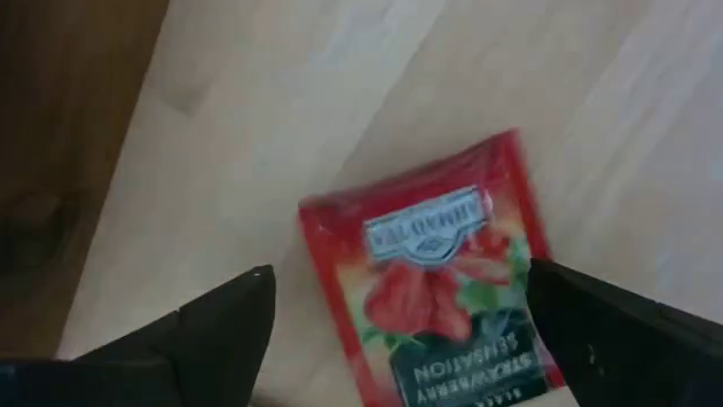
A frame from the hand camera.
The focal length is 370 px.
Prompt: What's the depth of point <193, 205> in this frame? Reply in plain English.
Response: The depth is 0.122 m.

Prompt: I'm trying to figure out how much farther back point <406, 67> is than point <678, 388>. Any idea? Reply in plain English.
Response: Approximately 0.053 m.

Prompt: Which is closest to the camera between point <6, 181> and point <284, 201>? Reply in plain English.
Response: Point <6, 181> is nearer the lens.

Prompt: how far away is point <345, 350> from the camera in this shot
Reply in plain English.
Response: Roughly 0.116 m from the viewpoint.

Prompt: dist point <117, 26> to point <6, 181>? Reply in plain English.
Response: 0.045 m

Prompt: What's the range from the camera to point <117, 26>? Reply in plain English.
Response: Its depth is about 0.095 m.

